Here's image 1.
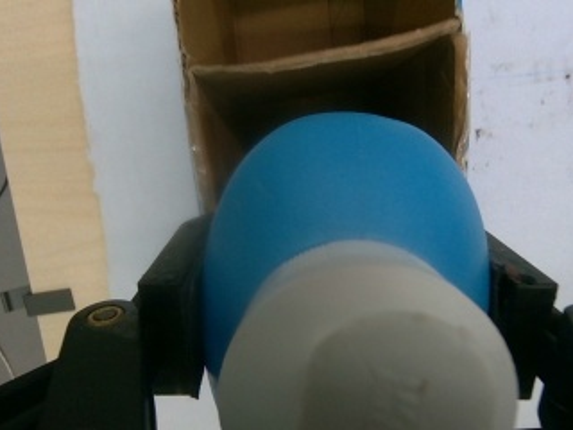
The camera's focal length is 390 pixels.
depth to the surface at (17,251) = 39.9 inches
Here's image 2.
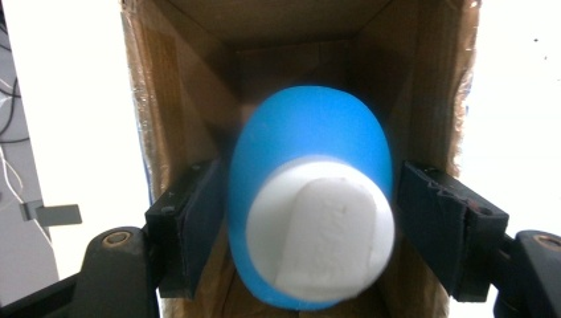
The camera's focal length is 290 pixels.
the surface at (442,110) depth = 3.6 inches
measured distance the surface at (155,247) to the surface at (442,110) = 3.6 inches
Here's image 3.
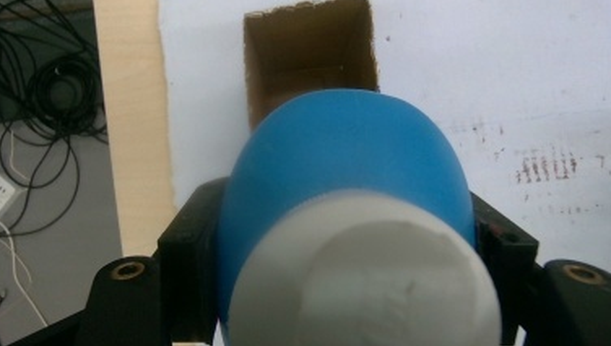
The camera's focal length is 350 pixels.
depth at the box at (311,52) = 14.4 inches
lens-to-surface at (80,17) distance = 41.3 inches
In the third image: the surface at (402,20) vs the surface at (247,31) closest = the surface at (247,31)
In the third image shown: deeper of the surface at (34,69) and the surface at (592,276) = the surface at (34,69)
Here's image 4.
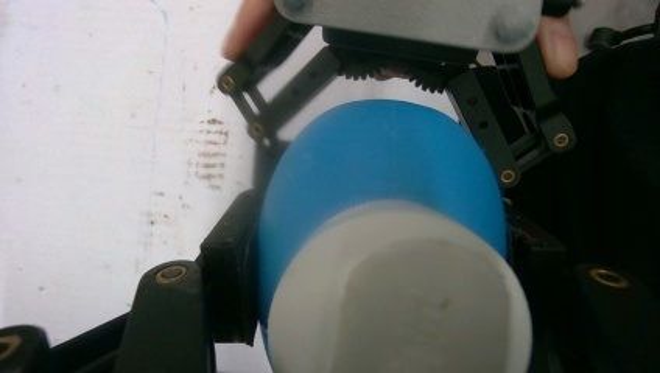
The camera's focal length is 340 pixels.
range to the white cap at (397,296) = 2.0 inches
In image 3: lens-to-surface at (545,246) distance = 17.1 inches
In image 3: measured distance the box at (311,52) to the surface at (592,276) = 13.2 inches
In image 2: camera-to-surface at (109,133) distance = 10.8 inches
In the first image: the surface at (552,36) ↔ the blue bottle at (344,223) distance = 12.6 inches
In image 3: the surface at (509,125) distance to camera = 17.0 inches
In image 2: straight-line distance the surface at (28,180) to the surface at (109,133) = 5.1 inches
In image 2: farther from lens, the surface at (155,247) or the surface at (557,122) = the surface at (557,122)
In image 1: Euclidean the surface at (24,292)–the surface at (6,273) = 33.0 inches
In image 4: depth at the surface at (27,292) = 14.5 inches
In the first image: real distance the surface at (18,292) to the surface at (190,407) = 7.7 inches
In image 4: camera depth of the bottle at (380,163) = 2.6 inches
